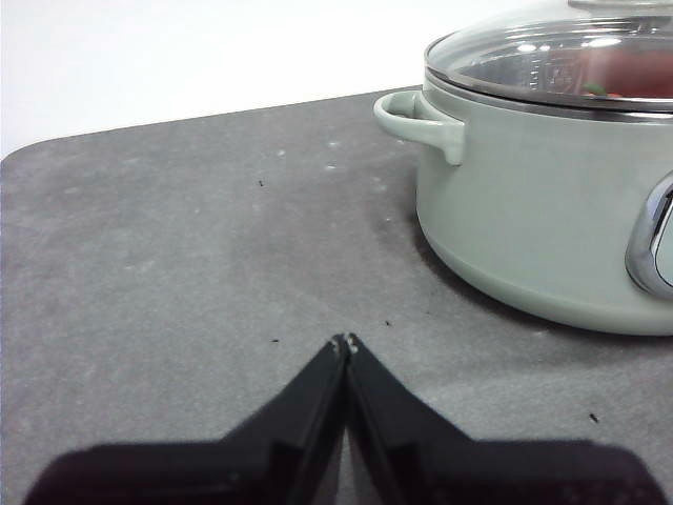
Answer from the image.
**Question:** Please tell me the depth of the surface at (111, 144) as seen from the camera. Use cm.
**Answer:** 67.0 centimeters

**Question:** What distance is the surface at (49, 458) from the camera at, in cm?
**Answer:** 24.9 centimeters

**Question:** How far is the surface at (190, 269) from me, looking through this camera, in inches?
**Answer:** 15.2 inches

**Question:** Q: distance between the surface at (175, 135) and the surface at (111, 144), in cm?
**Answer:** 8.6 centimeters

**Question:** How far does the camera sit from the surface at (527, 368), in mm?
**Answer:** 269 millimeters

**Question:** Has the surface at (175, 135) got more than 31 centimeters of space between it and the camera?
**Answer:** Yes

